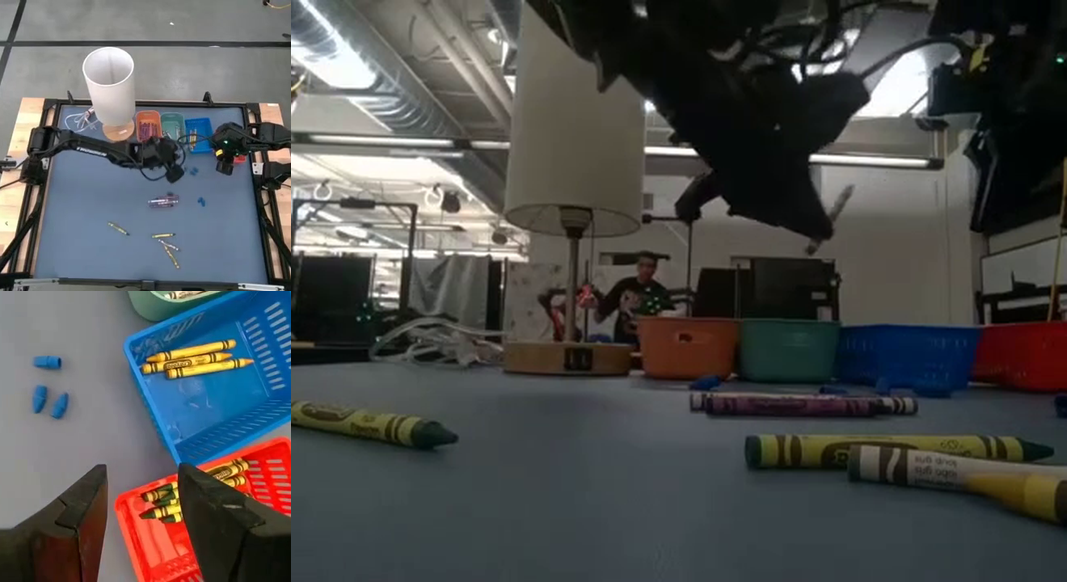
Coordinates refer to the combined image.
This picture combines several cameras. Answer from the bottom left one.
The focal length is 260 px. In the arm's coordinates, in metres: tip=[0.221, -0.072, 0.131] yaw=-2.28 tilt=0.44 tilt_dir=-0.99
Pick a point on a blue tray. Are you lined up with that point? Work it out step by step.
Blue tray: at (239, 380)
Going straight down, the gripper lands at: (109, 464)
Error right in the picture ≈ 0.131 m
Error up in the picture ≈ 0.084 m
Picture right, in the arm's axes = (cos(yaw), sin(yaw)) = (cos(-2.28), sin(-2.28)) = (-0.651, -0.759)
Picture up, in the arm's axes = (-sin(yaw), cos(yaw)) = (0.759, -0.651)
Move = error right * picture right + error up * picture up = 0.131 * (-0.651, -0.759) + 0.084 * (0.759, -0.651) = (-0.022, -0.154) m
Goal = tip + move = (0.221, -0.072) + (-0.022, -0.154) = (0.199, -0.226) m
Length of the move = sqrt((-0.022)^2 + (-0.154)^2) = 0.156 m
Lined up (within 0.02 m)? 0.156 >= 0.02, so no
